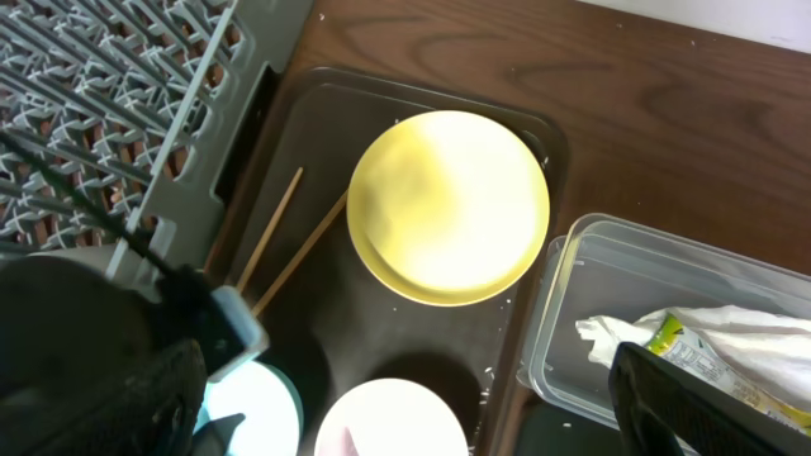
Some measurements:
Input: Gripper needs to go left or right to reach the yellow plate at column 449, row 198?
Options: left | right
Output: right
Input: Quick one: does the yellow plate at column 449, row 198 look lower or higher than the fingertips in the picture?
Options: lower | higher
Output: higher
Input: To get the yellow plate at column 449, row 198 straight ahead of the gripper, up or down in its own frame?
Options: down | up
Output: down
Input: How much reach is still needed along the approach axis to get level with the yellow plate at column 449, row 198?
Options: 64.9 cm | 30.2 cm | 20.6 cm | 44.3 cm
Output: 30.2 cm
